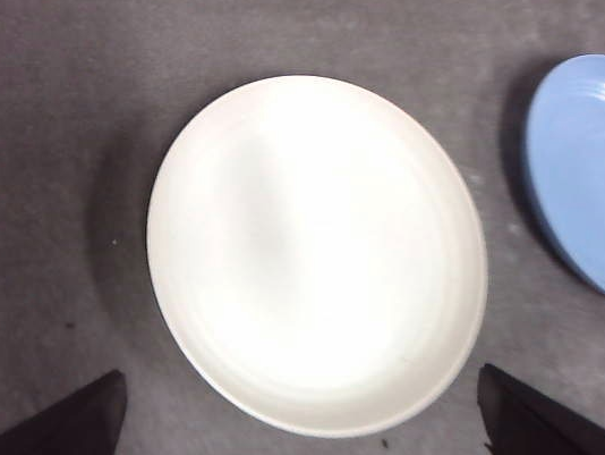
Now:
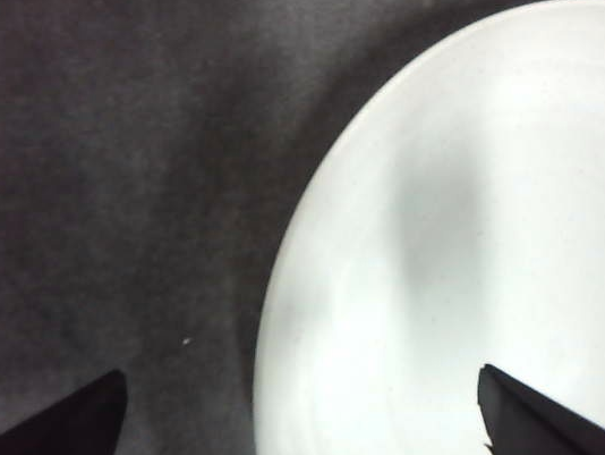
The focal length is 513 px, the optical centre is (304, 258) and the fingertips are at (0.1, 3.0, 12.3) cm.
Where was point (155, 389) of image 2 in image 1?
[97, 265]
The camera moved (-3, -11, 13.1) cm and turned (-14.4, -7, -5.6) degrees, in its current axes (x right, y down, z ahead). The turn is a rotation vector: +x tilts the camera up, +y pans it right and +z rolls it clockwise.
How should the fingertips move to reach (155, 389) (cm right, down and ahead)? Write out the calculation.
Match in image 1: (97, 265)
Lens distortion: small
Corrected for the turn = (97, 265) rotated by (14.4, 7, 5.6) degrees = (168, 119)
Shift in y = 119 − 389 = -270 px
Pixels from centre = 119 − 258 = -139 px
Depth = (focal length × move down − pixels from centre × move ahead) ÷ shift = (513 × (-11) − (-139) × 13.1) ÷ (-270) = (-5643 − (-1820.9)) ÷ (-270) = -3822.1 ÷ (-270) = 14.2 cm
Right of the camera = (x − centre x) × depth ÷ focal length = (155 − 304) × 14.2 ÷ 513 = -4.1 cm
Down from the camera = (y − centre y) × depth ÷ focal length = (389 − 258) × 14.2 ÷ 513 = 3.6 cm
Offset = (right, down, depth) − fingertips = (-4.1, 3.6, 14.2) − (0.1, 3.0, 12.3) = (-4.2, 0.6, 1.9) cm
Is that point where the fingertips would close? maybe
